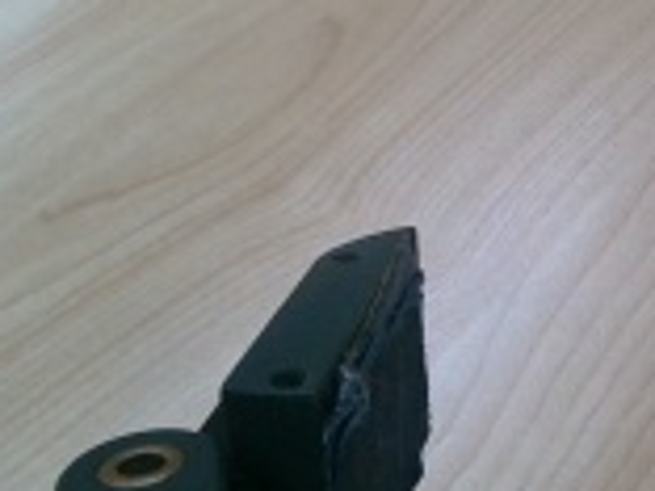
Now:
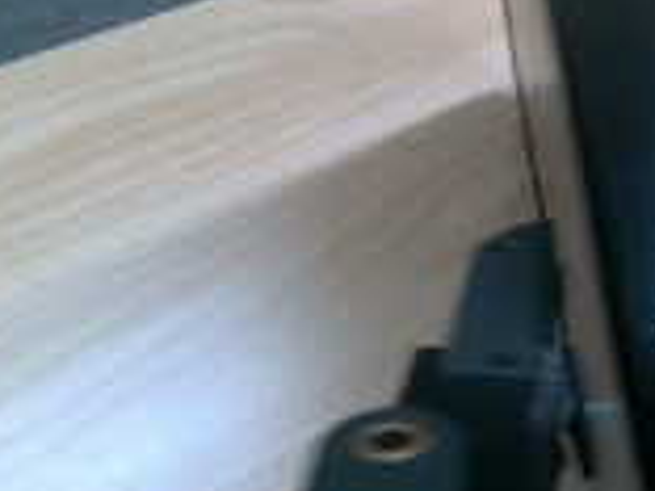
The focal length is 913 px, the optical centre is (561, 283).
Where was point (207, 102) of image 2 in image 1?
out of view
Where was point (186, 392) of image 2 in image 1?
out of view
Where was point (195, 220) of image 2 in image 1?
out of view
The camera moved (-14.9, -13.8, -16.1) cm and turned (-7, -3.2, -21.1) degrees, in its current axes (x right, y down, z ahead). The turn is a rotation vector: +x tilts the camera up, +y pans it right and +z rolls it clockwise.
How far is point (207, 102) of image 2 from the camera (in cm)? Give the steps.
In image 1: out of view, so can't triangulate
Estimated depth ≈ 35.3 cm
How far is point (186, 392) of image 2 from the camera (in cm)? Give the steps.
In image 1: out of view, so can't triangulate
Estimated depth ≈ 32.2 cm
